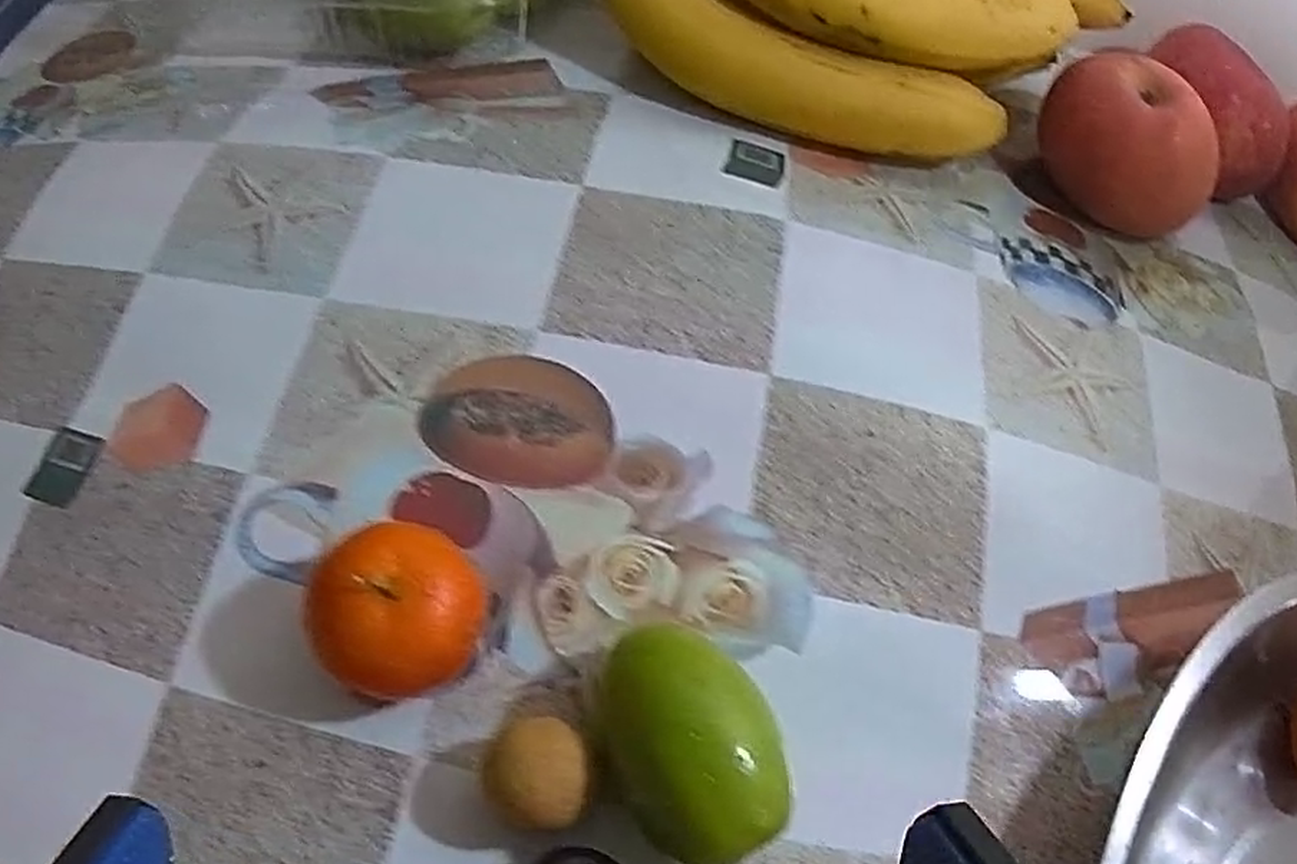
Measured in real life, the narrower of the small yellow fruit at [533, 768] and the green fruit at [693, 742] is the small yellow fruit.
Left/right direction to push the steel bowl at [1227, 788] to the green fruit at [693, 742]: left.
To place the steel bowl at [1227, 788] at the orange at [398, 607], the robot would have to move it horizontally to the left in the image.
Since the small yellow fruit at [533, 768] won't move, the steel bowl at [1227, 788] must go to the left in the image to meet it.
Toward the orange at [398, 607], the steel bowl at [1227, 788] must move in the image in this vertical direction: up.
